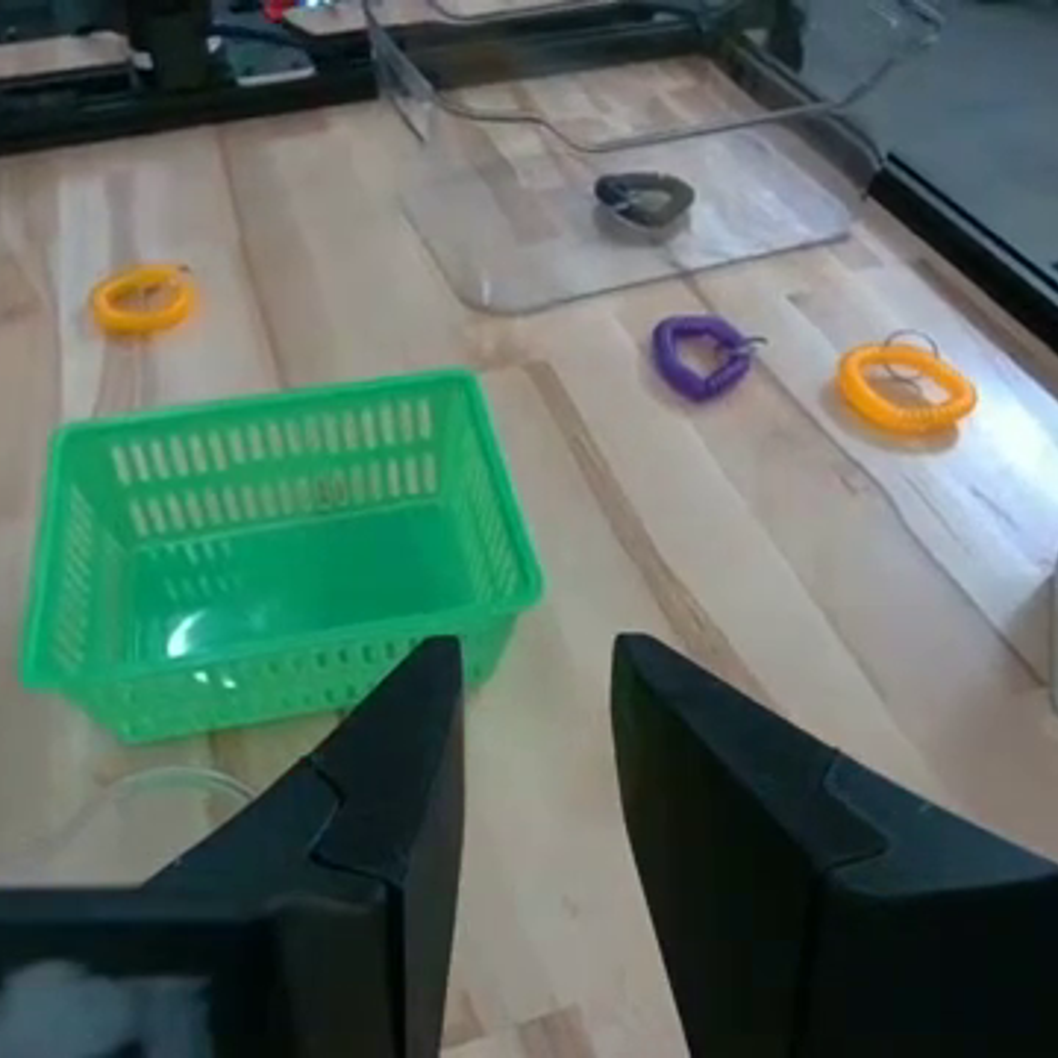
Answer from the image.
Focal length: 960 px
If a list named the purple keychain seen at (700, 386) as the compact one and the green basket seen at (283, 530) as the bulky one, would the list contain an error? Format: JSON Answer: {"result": "no"}
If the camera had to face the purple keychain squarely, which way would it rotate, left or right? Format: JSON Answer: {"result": "right"}
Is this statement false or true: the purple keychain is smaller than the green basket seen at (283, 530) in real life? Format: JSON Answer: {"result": "true"}
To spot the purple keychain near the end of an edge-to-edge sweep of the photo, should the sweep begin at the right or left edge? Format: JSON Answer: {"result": "left"}
